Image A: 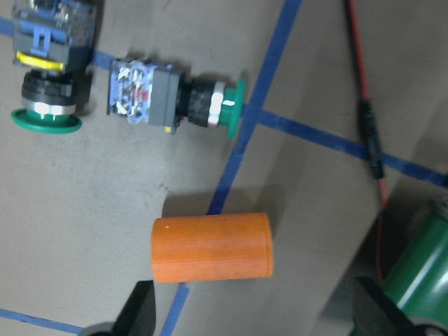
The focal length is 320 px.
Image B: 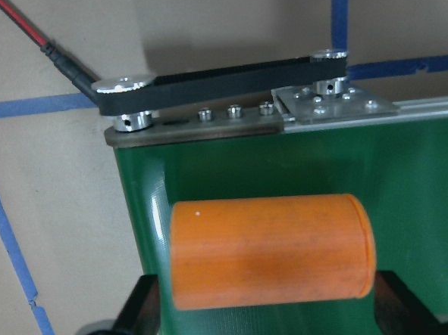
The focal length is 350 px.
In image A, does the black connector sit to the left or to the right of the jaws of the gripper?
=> Right
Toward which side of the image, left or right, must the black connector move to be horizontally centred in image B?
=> Right
